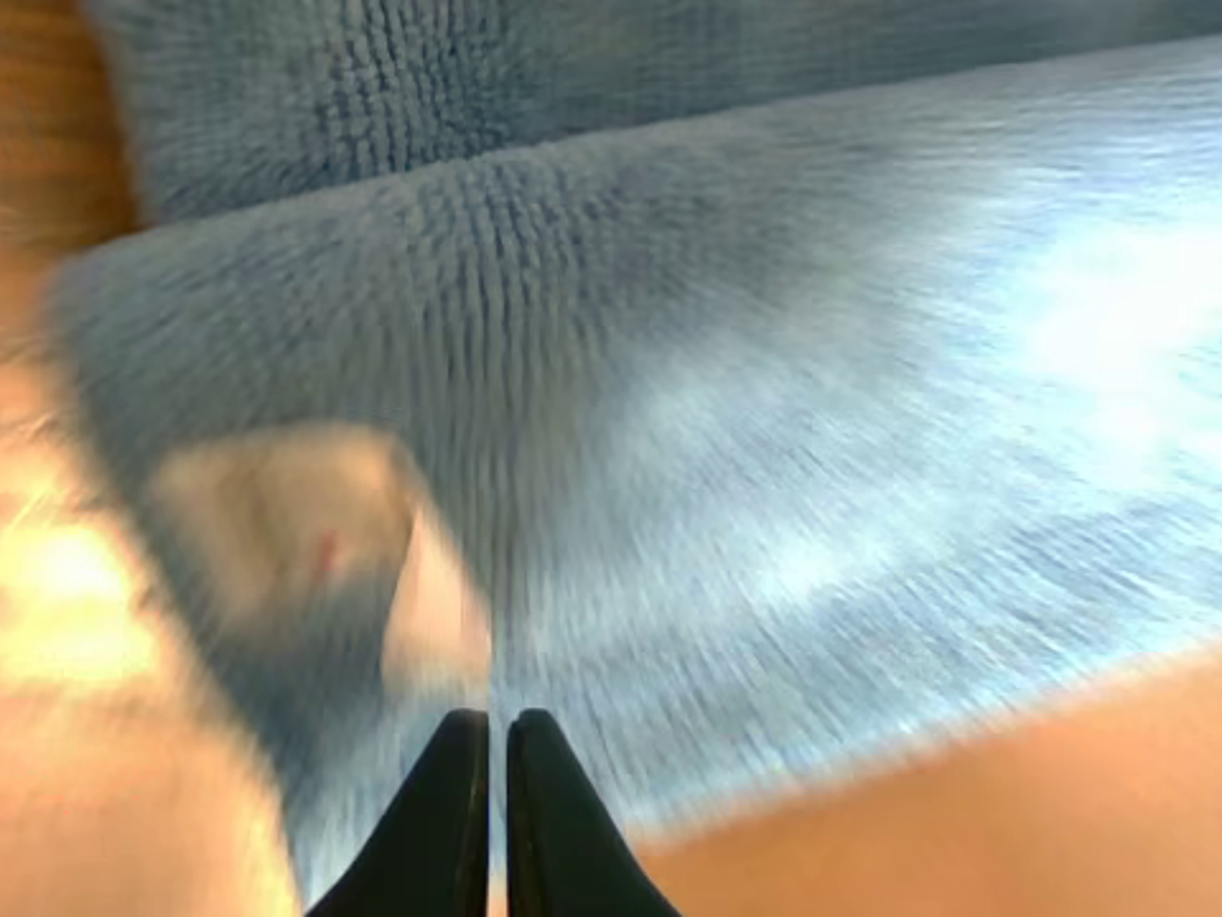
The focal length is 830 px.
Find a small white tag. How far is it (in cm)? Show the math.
Position in the image: (296, 500)
Opposite edges: (230, 619), (436, 512)
Size in pixels = √((436 - 230)² + (619 - 512)²) = 232 px
Real size ≈ 2.9 cm
Distance from the camera = focal length · real size / size in pixels = 830 · 2.9 / 232 = 10.4 cm
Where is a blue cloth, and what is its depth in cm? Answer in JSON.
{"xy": [823, 365], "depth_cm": 10.6}
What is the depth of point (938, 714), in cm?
13.3
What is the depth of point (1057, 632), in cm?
13.3
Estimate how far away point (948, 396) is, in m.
0.112
